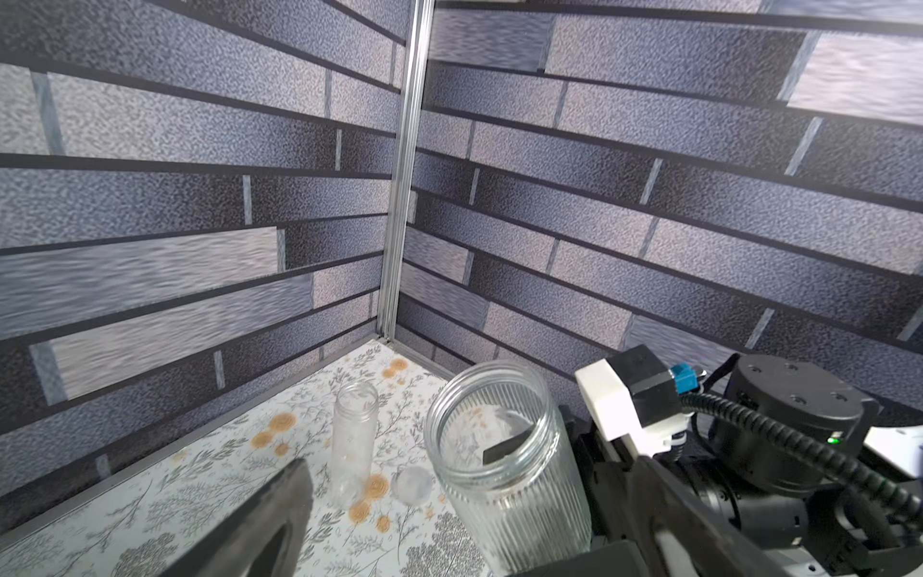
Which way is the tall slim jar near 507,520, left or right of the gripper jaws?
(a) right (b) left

a

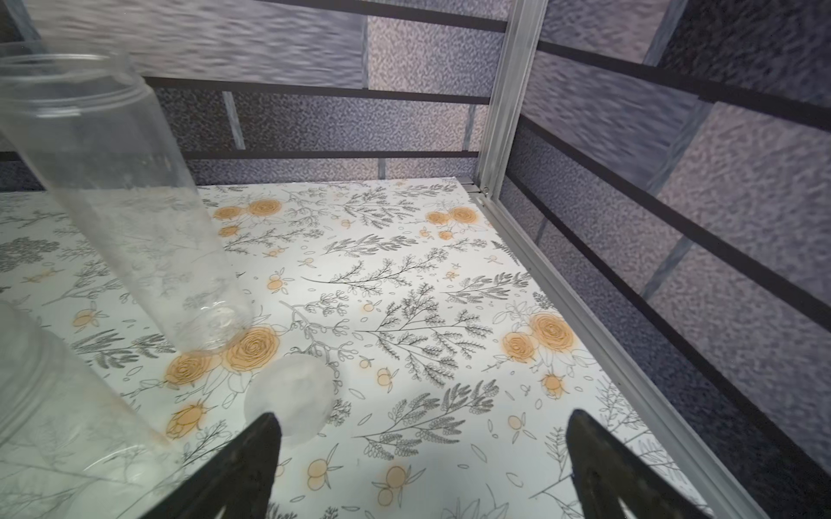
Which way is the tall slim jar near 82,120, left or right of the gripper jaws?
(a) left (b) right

a

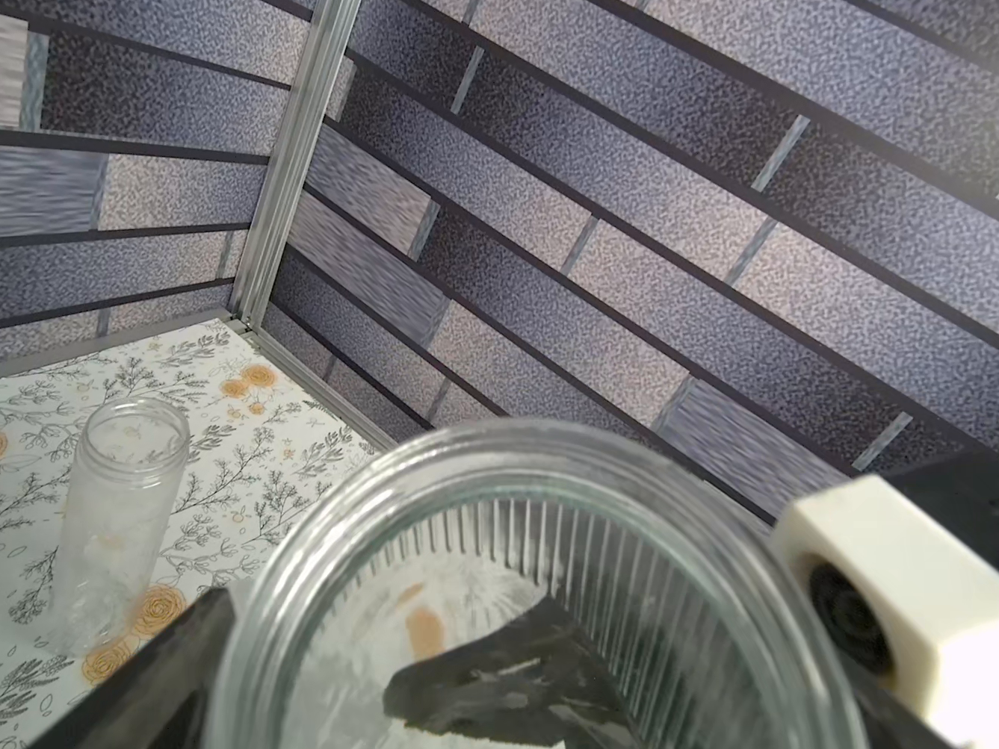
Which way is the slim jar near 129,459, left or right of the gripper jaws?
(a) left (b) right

a

